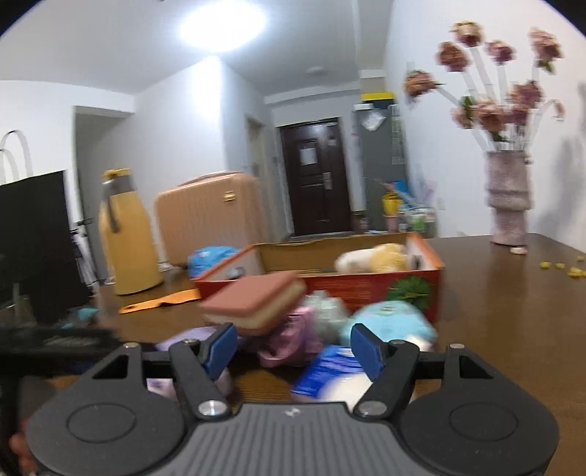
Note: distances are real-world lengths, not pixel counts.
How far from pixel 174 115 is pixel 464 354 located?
11.564ft

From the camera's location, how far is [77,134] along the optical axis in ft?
9.31

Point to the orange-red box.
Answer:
[348, 289]

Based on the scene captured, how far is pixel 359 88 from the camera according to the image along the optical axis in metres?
3.87

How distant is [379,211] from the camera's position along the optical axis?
303.3cm

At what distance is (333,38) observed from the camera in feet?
7.71

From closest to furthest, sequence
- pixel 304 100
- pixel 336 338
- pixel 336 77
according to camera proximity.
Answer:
pixel 336 338 < pixel 336 77 < pixel 304 100

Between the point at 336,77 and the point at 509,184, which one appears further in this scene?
the point at 336,77

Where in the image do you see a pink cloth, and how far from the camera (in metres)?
(293,337), 0.233 metres

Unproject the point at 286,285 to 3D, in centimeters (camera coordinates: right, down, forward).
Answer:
(-0.7, 1.9, 25.4)

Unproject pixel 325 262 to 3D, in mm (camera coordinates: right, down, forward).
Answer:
(61, -4, 534)

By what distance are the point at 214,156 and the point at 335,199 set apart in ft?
8.39

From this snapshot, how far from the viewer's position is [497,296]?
1.045 feet

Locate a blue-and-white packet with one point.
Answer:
(330, 370)

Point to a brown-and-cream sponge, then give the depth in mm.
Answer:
(253, 304), 234 mm

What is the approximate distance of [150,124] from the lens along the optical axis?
2782 millimetres

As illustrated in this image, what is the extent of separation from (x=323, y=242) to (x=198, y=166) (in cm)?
276.7

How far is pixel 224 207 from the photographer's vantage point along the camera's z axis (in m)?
0.67

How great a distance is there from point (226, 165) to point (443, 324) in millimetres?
2907

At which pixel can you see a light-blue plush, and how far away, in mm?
[388, 322], 256 mm

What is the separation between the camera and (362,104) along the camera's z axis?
270.8cm

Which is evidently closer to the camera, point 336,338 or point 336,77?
point 336,338

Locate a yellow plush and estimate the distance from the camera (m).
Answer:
(388, 256), 0.413 m
